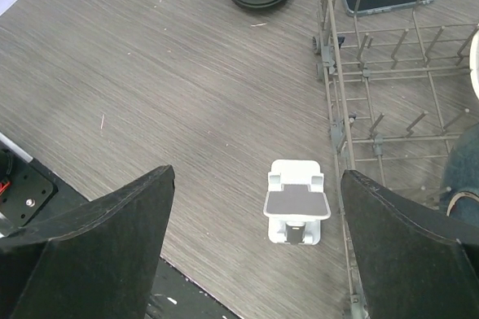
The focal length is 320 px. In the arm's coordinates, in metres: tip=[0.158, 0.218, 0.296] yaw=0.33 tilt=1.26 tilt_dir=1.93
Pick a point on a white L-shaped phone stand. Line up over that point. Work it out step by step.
White L-shaped phone stand: at (296, 204)
Spot straight below the gripper: (280, 233)
Error right in the picture ≈ 0.019 m
Error up in the picture ≈ 0.021 m
Picture right, in the arm's axes = (cos(yaw), sin(yaw)) = (cos(0.33), sin(0.33)) = (0.946, 0.324)
Picture up, in the arm's axes = (-sin(yaw), cos(yaw)) = (-0.324, 0.946)
Move = error right · picture right + error up · picture up = 0.019 · (0.946, 0.324) + 0.021 · (-0.324, 0.946) = (0.011, 0.026) m
New position = tip + move = (0.158, 0.218) + (0.011, 0.026) = (0.169, 0.244) m
Length of the move = √(0.011² + 0.026²) = 0.028 m
Lined up before moving (within 0.02 m)? 0.028 ≥ 0.02, so no
